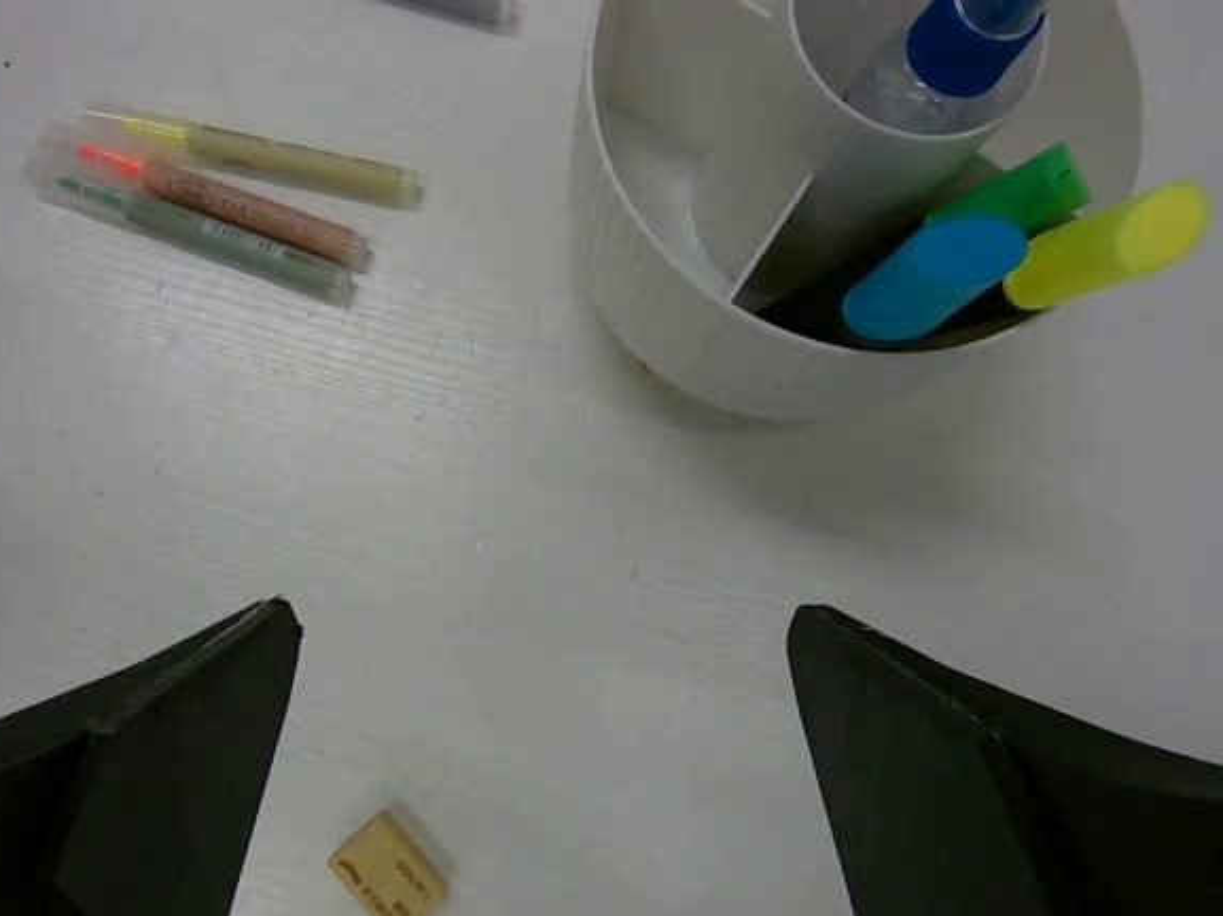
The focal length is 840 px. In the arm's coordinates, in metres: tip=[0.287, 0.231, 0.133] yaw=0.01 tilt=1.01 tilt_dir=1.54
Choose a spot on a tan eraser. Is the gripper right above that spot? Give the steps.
Tan eraser: at (382, 868)
Spot straight below the gripper: (521, 630)
Offset right in the picture ≈ -0.043 m
Offset up in the picture ≈ -0.073 m
Picture right, in the arm's axes = (cos(yaw), sin(yaw)) = (cos(0.01), sin(0.01)) = (1.000, 0.010)
Picture up, in the arm's axes = (-sin(yaw), cos(yaw)) = (-0.010, 1.000)
Move = offset right × picture right + offset up × picture up = -0.043 × (1.000, 0.010) + (-0.073) × (-0.010, 1.000) = (-0.042, -0.073) m
New position = tip + move = (0.287, 0.231) + (-0.042, -0.073) = (0.245, 0.158) m
Distance to move = √((-0.042)² + (-0.073)²) = 0.084 m
Lined up (within 0.02 m)? 0.084 ≥ 0.02, so no
